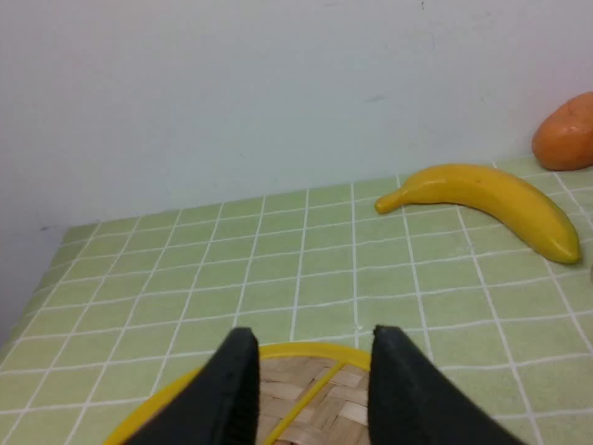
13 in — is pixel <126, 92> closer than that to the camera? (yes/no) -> No
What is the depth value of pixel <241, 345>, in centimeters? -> 10.4 cm
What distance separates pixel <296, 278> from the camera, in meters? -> 0.462 m
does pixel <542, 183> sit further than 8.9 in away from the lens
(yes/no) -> Yes
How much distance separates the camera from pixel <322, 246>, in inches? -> 19.5 in
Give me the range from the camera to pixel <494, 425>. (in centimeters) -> 7.9 cm
